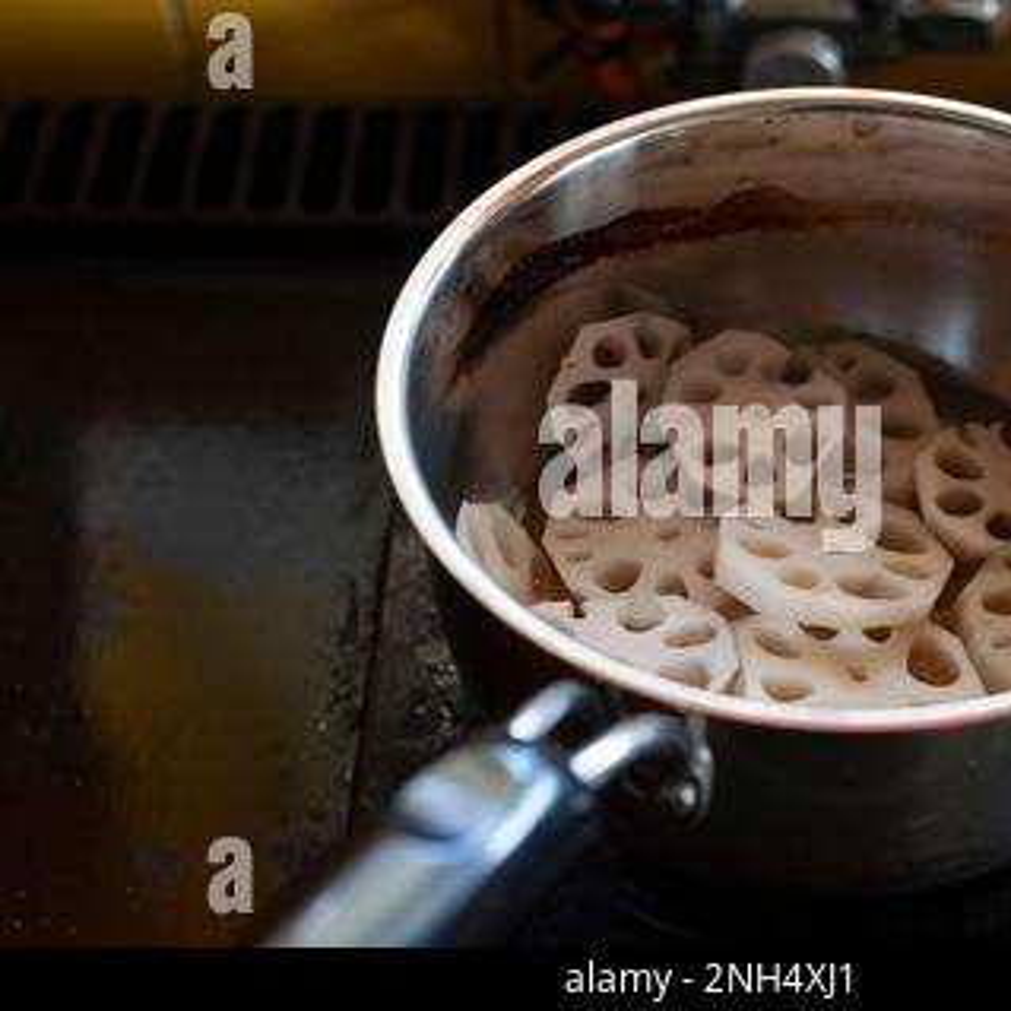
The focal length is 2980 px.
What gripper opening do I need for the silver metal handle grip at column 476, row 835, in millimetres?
29 millimetres
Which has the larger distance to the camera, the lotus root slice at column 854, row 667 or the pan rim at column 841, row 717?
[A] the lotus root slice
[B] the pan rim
A
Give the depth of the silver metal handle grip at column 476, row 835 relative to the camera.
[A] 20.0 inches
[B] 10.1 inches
A
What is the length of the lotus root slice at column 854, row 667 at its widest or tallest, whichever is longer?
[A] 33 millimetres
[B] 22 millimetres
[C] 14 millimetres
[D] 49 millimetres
D
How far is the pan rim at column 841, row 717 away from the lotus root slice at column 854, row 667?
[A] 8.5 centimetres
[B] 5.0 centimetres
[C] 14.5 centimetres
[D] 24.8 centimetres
A
